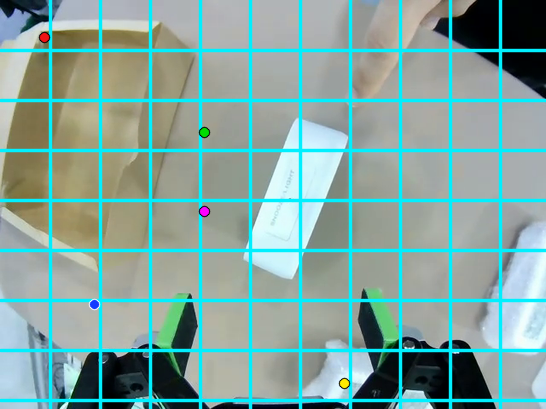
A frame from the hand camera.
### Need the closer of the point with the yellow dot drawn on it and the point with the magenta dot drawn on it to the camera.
the point with the yellow dot drawn on it

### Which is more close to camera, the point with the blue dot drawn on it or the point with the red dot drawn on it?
the point with the red dot drawn on it

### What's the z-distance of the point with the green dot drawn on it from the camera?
approx. 33 cm

